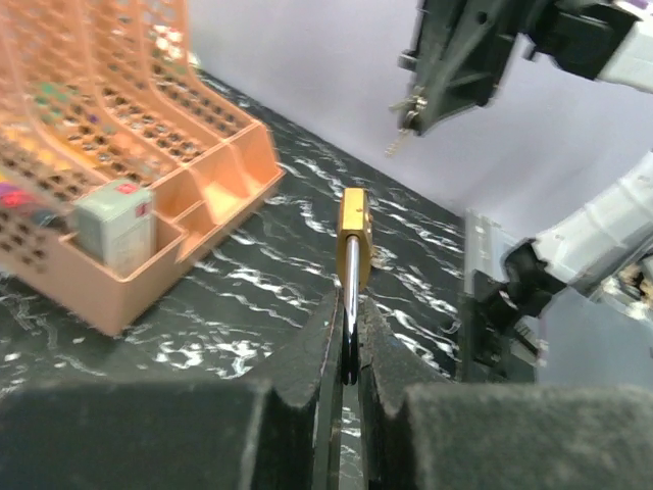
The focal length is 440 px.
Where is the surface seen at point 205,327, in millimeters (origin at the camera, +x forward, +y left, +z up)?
(480, 128, -88)

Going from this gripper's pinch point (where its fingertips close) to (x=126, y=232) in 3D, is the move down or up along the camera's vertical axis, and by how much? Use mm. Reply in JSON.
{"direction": "up", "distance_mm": 30}

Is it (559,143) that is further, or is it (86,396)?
(559,143)

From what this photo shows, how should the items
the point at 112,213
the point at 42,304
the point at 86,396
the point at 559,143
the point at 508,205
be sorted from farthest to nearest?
the point at 508,205 > the point at 559,143 > the point at 42,304 > the point at 112,213 > the point at 86,396

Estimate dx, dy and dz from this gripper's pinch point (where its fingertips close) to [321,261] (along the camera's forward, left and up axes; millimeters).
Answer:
(475, 13, -5)

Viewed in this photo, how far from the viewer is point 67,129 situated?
0.54 metres

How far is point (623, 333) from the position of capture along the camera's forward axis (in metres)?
0.86

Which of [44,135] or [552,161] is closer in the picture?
[44,135]

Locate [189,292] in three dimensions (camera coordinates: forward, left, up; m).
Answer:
(0.500, 0.151, -0.053)

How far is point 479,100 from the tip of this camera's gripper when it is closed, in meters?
0.23

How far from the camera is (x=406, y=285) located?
0.67 meters

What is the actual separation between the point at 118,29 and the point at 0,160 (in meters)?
0.20

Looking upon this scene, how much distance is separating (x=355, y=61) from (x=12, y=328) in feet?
2.12

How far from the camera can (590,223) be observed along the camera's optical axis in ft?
1.79

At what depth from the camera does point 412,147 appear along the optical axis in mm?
859

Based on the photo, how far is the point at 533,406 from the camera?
0.03 meters

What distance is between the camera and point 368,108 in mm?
830

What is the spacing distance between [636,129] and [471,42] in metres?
0.65

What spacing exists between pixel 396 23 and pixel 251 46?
267 mm

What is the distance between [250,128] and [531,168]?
1.785 feet

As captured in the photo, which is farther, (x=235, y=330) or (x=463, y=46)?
(x=235, y=330)

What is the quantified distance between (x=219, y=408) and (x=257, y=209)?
0.62 metres

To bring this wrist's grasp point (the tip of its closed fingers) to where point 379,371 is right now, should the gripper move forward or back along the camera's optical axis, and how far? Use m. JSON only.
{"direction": "back", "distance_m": 0.067}

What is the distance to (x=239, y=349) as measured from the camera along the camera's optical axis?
478 millimetres

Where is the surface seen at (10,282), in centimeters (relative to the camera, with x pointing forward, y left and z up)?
(42.7, 29.3, -3.5)

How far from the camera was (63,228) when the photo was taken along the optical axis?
37.3cm

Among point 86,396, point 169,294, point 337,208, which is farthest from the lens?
point 337,208
